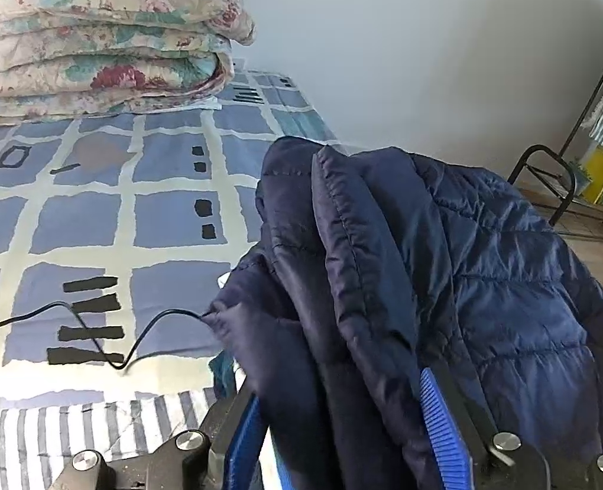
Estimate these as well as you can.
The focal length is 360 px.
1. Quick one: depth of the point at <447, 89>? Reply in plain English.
Measured from the camera, the point at <447, 89> is 1.309 m away.
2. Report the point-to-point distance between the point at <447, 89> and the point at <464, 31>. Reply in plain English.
The point at <464, 31> lies at a distance from the point at <447, 89> of about 0.267 m.
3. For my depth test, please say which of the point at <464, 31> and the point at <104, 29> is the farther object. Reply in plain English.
Between the point at <104, 29> and the point at <464, 31>, the one that lies farther from the camera is the point at <464, 31>.
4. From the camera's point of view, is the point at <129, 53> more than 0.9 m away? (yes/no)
No.
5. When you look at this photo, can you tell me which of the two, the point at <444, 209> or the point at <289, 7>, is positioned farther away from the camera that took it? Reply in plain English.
Depth comparison of the point at <444, 209> and the point at <289, 7>: the farther is the point at <289, 7>.
